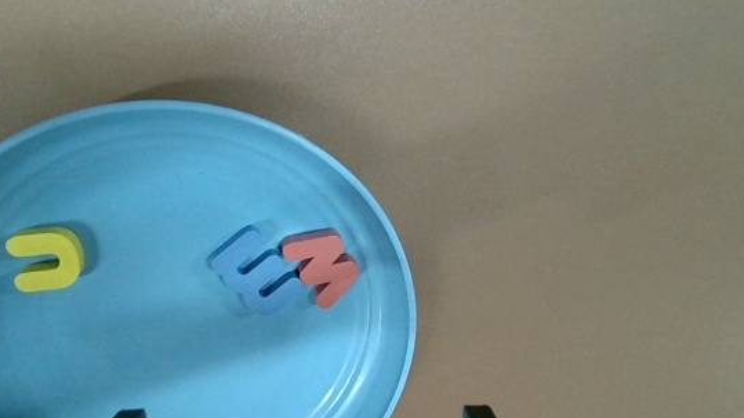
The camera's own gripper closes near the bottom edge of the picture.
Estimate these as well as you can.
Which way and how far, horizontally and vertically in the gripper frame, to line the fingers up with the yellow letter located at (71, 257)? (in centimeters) Move 9.2 centimeters left and 4.1 centimeters up.
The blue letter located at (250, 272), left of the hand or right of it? For the blue letter located at (250, 272), it's left.
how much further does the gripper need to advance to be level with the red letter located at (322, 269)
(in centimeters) Approx. 6.6 centimeters.
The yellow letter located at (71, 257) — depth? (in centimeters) Somewhere near 20.2 centimeters.
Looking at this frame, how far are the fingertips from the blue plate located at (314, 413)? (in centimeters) About 9.5 centimeters straight-line.
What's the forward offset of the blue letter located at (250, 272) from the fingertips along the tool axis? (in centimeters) Close to 6.2 centimeters.
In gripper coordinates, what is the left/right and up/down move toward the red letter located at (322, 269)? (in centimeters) To center the red letter located at (322, 269) on the tool axis, the gripper moves 0.3 centimeters right and 3.1 centimeters up.
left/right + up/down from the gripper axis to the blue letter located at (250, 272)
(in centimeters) The gripper should go 2.7 centimeters left and 3.1 centimeters up.
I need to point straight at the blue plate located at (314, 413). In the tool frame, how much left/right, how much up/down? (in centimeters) The sideways and vertical offset from the gripper's axis to the blue plate located at (314, 413) is 0.2 centimeters left and 4.2 centimeters down.
